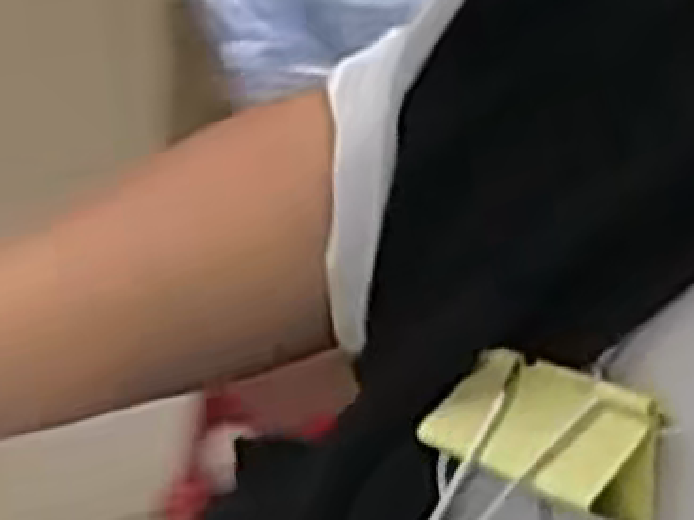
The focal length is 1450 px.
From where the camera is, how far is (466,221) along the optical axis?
0.348 meters

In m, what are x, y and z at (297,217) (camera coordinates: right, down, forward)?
(-0.019, -0.016, 0.538)

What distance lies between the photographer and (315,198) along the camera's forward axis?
538 millimetres

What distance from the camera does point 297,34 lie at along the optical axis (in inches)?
49.33

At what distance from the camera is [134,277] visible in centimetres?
52.1

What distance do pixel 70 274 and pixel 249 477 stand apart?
11.9 centimetres

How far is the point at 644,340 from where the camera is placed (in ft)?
0.950

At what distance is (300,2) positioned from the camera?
48.55 inches

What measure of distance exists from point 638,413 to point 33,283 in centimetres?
28.1

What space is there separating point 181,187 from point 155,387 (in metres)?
0.081

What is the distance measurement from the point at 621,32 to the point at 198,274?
10.18 inches

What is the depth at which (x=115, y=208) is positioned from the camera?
0.518m

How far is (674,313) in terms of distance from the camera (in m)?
0.284

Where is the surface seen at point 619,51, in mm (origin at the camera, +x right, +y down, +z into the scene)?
(57, -44, 304)

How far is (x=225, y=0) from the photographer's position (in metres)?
1.238

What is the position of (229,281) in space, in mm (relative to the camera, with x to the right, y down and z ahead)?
(-44, 8, 537)

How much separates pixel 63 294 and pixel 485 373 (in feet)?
0.787
